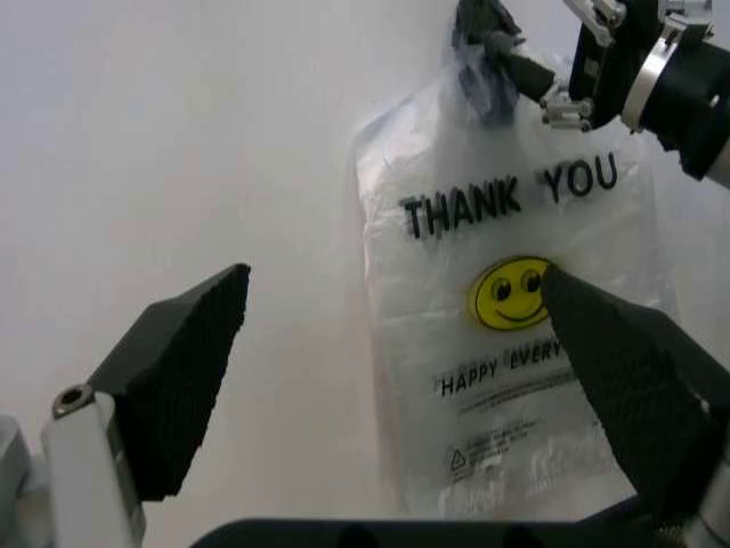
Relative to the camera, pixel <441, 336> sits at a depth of 405mm.
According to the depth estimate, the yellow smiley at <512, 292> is 417mm from the camera.
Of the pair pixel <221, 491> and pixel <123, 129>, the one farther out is pixel <221, 491>.
